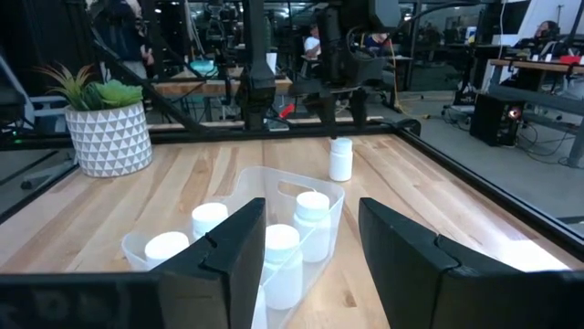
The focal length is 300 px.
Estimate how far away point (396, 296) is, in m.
0.08
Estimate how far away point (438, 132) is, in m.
3.37
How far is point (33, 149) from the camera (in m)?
0.70
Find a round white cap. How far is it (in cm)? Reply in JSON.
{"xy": [313, 202], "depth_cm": 31.7}
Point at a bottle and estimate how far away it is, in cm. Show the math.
Pixel: (283, 257)
Edge pixels: (282, 224), (282, 309)
Size in pixels = 309 - 224 = 85 px
True size: about 7.4 cm
Distance = focal length * true size / size in pixels = 300 * 7.4 / 85 = 26.1 cm
